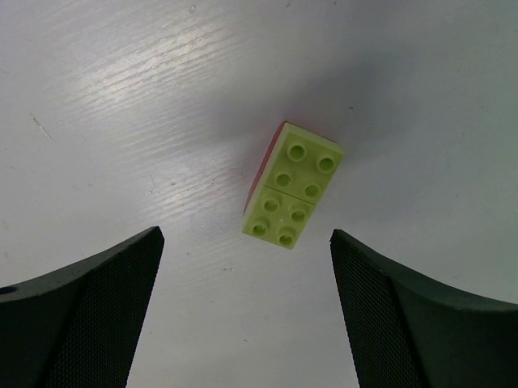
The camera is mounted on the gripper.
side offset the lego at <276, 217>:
Right 1.6 cm.
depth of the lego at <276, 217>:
17.3 cm.
